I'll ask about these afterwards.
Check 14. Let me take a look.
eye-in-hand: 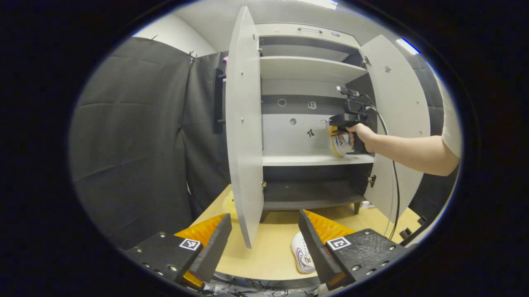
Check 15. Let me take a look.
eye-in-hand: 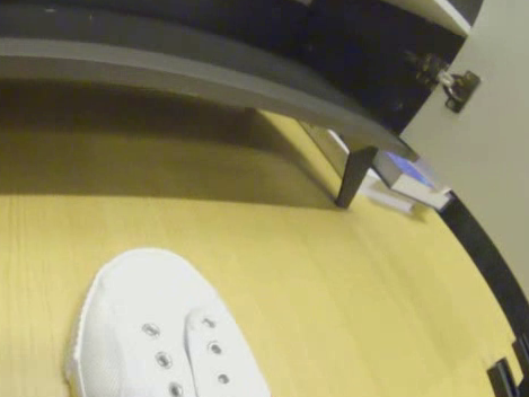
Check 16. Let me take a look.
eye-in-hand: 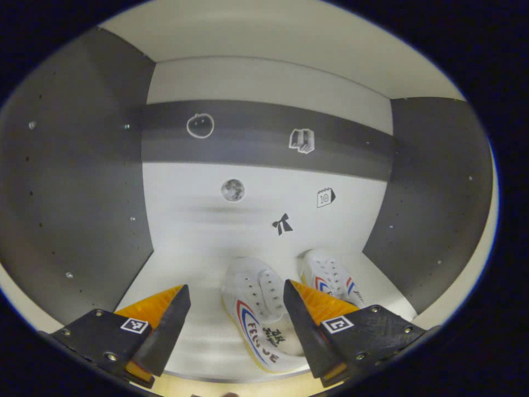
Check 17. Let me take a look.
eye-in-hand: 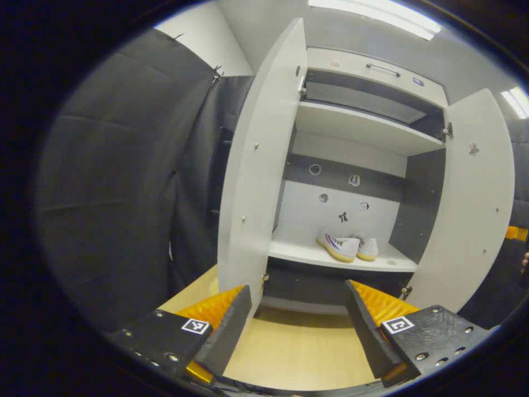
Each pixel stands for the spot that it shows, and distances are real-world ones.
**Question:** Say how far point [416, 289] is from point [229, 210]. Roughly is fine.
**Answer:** 58 cm.

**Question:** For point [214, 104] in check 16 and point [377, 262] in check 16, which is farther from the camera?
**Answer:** Point [377, 262] in check 16.

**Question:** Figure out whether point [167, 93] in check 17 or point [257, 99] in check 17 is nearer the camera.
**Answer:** Point [257, 99] in check 17.

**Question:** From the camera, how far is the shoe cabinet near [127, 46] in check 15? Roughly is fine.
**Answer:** 21 cm.

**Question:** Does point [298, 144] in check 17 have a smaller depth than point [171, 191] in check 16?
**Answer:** No.

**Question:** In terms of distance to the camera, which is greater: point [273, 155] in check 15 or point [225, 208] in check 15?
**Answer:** Point [273, 155] in check 15.

